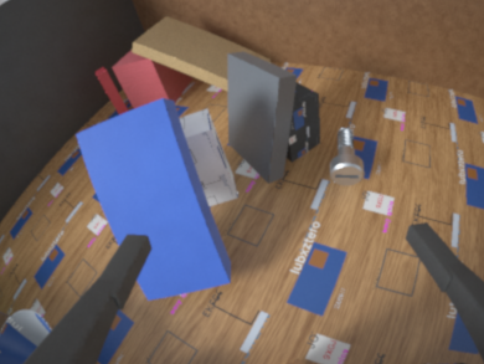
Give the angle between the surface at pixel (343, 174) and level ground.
Approx. 89 deg.

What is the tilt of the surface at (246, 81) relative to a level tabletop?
Approx. 74 deg.

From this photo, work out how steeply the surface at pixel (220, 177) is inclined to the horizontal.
Approx. 90 deg.

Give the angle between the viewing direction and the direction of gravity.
Approx. 41 deg.

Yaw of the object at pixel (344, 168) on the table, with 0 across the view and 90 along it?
Approx. 76 deg.

